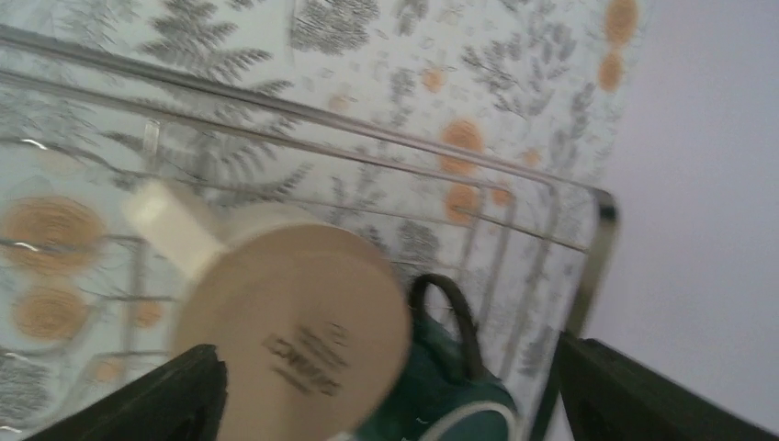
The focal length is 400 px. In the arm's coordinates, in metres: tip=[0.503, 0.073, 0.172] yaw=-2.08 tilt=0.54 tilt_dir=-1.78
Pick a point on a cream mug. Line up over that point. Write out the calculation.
Cream mug: pixel (294, 322)
Spot straight below the gripper: (325, 281)
Offset right in the picture: about -0.012 m
Offset up in the picture: about -0.013 m
Picture right, in the arm's axes = (cos(yaw), sin(yaw)) = (cos(-2.08), sin(-2.08)) = (-0.487, -0.873)
Picture up, in the arm's axes = (-sin(yaw), cos(yaw)) = (0.873, -0.487)
Move = offset right * picture right + offset up * picture up = -0.012 * (-0.487, -0.873) + (-0.013) * (0.873, -0.487) = (-0.006, 0.017) m
Goal = tip + move = (0.503, 0.073) + (-0.006, 0.017) = (0.497, 0.090) m
Distance to move = sqrt((-0.006)^2 + 0.017^2) = 0.018 m
Lined up before moving (within 0.02 m)? 0.018 < 0.02, so yes
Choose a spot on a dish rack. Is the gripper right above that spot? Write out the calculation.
Dish rack: pixel (592, 267)
Spot straight below the gripper: (325, 281)
Offset right in the picture: about 0.143 m
Offset up in the picture: about -0.023 m (measured parallel to the ground, though from here the point appears above the landing spot)
Picture right, in the arm's axes = (cos(yaw), sin(yaw)) = (cos(-2.08), sin(-2.08)) = (-0.487, -0.873)
Picture up, in the arm's axes = (-sin(yaw), cos(yaw)) = (0.873, -0.487)
Move = offset right * picture right + offset up * picture up = 0.143 * (-0.487, -0.873) + (-0.023) * (0.873, -0.487) = (-0.090, -0.114) m
Goal = tip + move = (0.503, 0.073) + (-0.090, -0.114) = (0.413, -0.041) m
Distance to move = sqrt((-0.090)^2 + (-0.114)^2) = 0.145 m
Lined up (within 0.02 m)? 0.145 >= 0.02, so no
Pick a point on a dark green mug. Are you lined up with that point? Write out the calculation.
Dark green mug: pixel (440, 395)
Spot straight below the gripper: (325, 281)
Offset right in the picture: about 0.053 m
Offset up in the picture: about -0.071 m
Picture right, in the arm's axes = (cos(yaw), sin(yaw)) = (cos(-2.08), sin(-2.08)) = (-0.487, -0.873)
Picture up, in the arm's axes = (-sin(yaw), cos(yaw)) = (0.873, -0.487)
Move = offset right * picture right + offset up * picture up = 0.053 * (-0.487, -0.873) + (-0.071) * (0.873, -0.487) = (-0.088, -0.012) m
Goal = tip + move = (0.503, 0.073) + (-0.088, -0.012) = (0.415, 0.061) m
Distance to move = sqrt((-0.088)^2 + (-0.012)^2) = 0.089 m
Lined up (within 0.02 m)? 0.089 >= 0.02, so no
